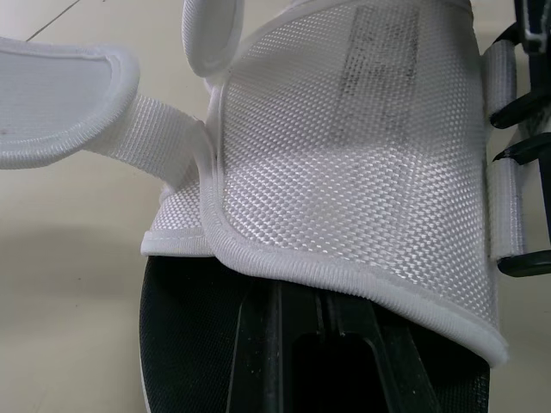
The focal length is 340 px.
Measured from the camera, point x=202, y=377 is 8.4 cm away.
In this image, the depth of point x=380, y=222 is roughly 6.7 cm.
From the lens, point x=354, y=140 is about 7.8 cm away.
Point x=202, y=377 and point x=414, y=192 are 6.8 cm apart.
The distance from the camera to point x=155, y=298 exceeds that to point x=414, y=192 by 2.5 cm.
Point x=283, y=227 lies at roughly 7.0 cm from the camera.
